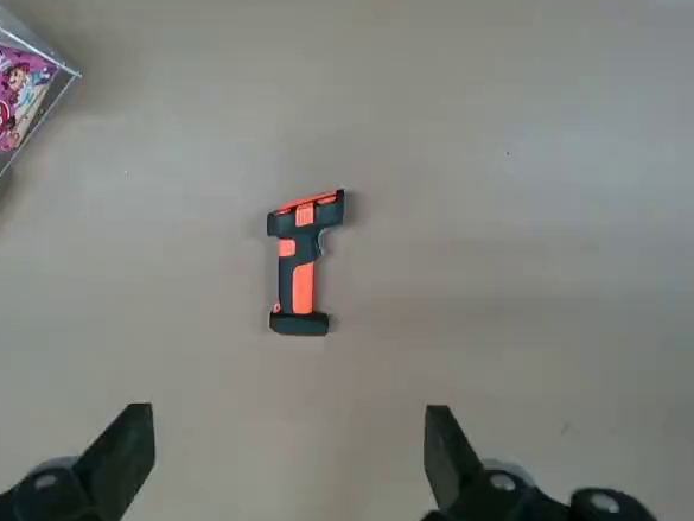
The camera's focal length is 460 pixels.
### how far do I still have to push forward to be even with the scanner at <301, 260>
~427 mm

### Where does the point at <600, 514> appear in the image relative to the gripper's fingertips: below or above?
below

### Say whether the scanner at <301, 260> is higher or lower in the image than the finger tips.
higher

